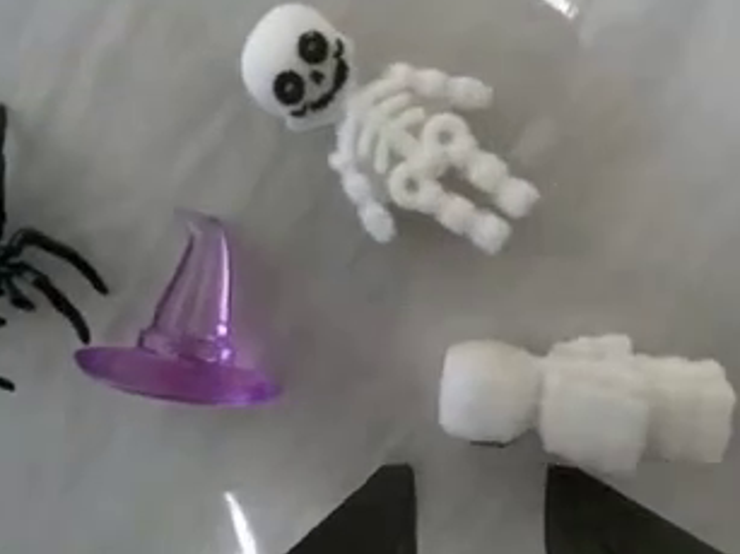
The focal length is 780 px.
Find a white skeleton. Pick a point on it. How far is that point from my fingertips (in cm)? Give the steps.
Where the fingertips would meet: at (484, 501), depth ≈ 11.0 cm
White skeleton: at (408, 140), depth ≈ 8.6 cm
Forward = object depth − fingertip depth = 8.6 − 11.0 = -2.4 cm
Right of the fingertips ≈ -1.0 cm
Down from the fingertips ≈ -4.4 cm
Straight-line distance = √(forward² + right² + down²) = √((-2.4)² + (-1.0)² + (-4.4)²) = 5.1 cm
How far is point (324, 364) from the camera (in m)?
0.102
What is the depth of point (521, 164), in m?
0.097
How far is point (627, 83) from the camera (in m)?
0.095
